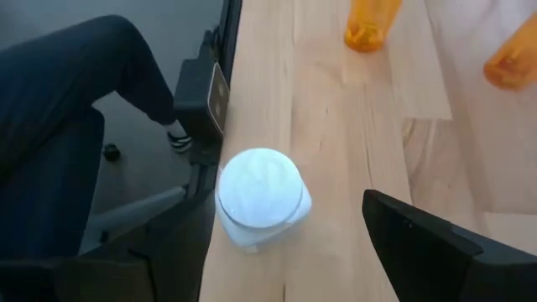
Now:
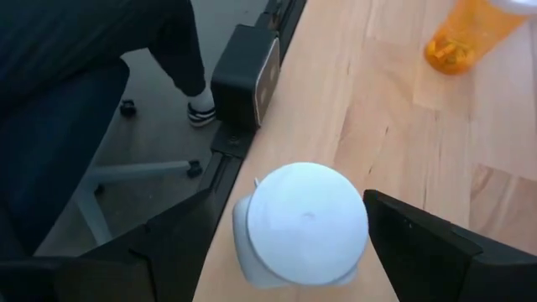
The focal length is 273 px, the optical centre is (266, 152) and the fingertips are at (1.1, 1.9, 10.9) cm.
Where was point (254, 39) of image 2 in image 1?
[198, 68]
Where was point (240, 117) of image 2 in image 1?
[210, 131]
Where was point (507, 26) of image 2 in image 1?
[393, 6]
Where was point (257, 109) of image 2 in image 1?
[215, 121]
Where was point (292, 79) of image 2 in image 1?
[241, 88]
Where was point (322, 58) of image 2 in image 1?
[262, 65]
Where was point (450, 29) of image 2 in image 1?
[356, 17]
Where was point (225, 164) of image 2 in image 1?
[204, 172]
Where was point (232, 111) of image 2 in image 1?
[201, 129]
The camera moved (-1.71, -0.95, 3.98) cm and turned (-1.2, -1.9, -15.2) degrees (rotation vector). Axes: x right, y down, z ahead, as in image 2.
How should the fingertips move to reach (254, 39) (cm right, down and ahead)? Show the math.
Match in image 1: (198, 68)
Lens distortion: small
With the camera's turn undone = (198, 68) rotated by (1.2, 1.9, 15.2) degrees = (232, 49)
Parallax in x = 232 − 254 = -22 px
Pixels from centre = 232 − 266 = -34 px
Depth = (focal length × move right − pixels from centre × move ahead) ÷ parallax = (273 × (-1.71) − (-34) × 3.98) ÷ (-22) = (-466.83 − (-135.32)) ÷ (-22) = -331.51 ÷ (-22) = 15.1 cm
Right of the camera = (x − centre x) × depth ÷ focal length = (254 − 266) × 15.1 ÷ 273 = -0.7 cm
Down from the camera = (y − centre y) × depth ÷ focal length = (39 − 152) × 15.1 ÷ 273 = -6.3 cm
From the fingertips = (right, down, depth) − fingertips = (-0.7, -6.3, 15.1) − (1.1, 1.9, 10.9) = (-1.8, -8.2, 4.2) cm
Would the fingertips close on that exact spot? no
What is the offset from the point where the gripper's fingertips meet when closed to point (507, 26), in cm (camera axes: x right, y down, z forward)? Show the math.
Match in image 1: (393, 6)
Lens distortion: small
With the camera's turn undone = (393, 6) rotated by (1.2, 1.9, 15.2) degrees = (441, 37)
Parallax in x = 441 − 507 = -66 px
Pixels from centre = 441 − 266 = 175 px
Depth = (focal length × move right − pixels from centre × move ahead) ÷ parallax = (273 × (-1.71) − 175 × 3.98) ÷ (-66) = (-466.83 − 696.5) ÷ (-66) = -1163.33 ÷ (-66) = 17.6 cm
Right of the camera ≈ 15.7 cm
Down from the camera ≈ -8.2 cm
From the fingertips = (right, down, depth) − fingertips = (15.7, -8.2, 17.6) − (1.1, 1.9, 10.9) = (14.6, -10.1, 6.7) cm
Would the fingertips close on that exact spot? no
